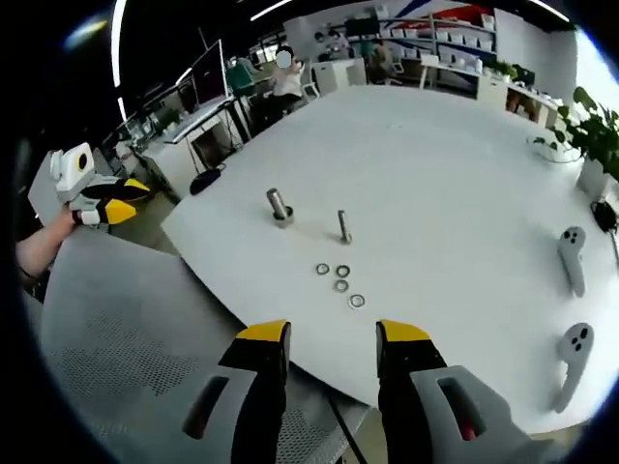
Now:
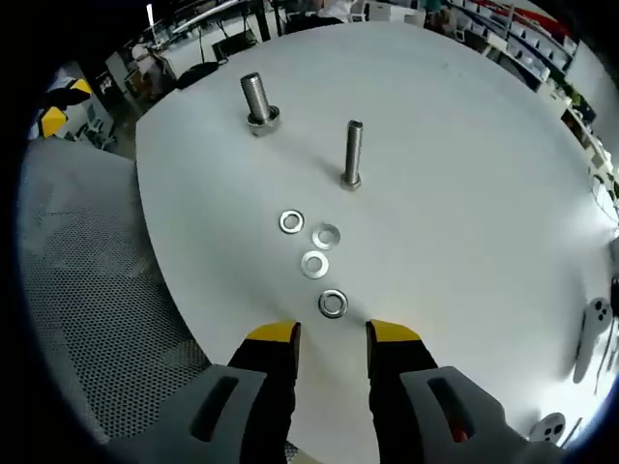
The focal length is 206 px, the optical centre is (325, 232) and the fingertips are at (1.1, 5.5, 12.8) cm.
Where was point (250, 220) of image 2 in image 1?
[298, 278]
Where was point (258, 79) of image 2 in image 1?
[277, 192]
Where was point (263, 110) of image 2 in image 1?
[283, 211]
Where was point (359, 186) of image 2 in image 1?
[351, 240]
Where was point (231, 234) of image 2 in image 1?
[289, 288]
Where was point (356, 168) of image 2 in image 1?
[348, 232]
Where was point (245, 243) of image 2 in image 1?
[299, 290]
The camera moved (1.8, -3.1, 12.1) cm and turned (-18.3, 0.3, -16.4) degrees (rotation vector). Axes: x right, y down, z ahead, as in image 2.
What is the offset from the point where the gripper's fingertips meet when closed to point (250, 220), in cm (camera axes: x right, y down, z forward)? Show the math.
Match in image 1: (298, 278)
Lens distortion: small
With the camera's turn undone = (298, 278) rotated by (18.3, -0.3, 16.4) degrees = (295, 203)
Shift in x = 295 - 250 = 45 px
Pixels from centre = 295 - 325 = -30 px
Depth = (focal length * move right - pixels from centre * move ahead) / shift = (206 * 1.8 - (-30) * 12.1) / 45 = (370.8 - (-363)) / 45 = 733.8 / 45 = 16.3 cm
Right of the camera ~ -6.3 cm
Down from the camera ~ -1.0 cm
From the fingertips = (right, down, depth) - fingertips = (-6.3, -1.0, 16.3) - (1.1, 5.5, 12.8) = (-7.4, -6.5, 3.5) cm
Would the fingertips close on that exact spot? no
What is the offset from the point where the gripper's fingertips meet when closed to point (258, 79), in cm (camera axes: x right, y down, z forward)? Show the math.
Match in image 1: (277, 192)
Lens distortion: too large to triangulate
Estimated depth ~ 13.7 cm
Right of the camera ~ -5.9 cm
Down from the camera ~ -13.5 cm
From the fingertips = (right, down, depth) - fingertips = (-5.9, -13.5, 13.7) - (1.1, 5.5, 12.8) = (-7.0, -19.0, 0.9) cm
Would the fingertips close on that exact spot? no
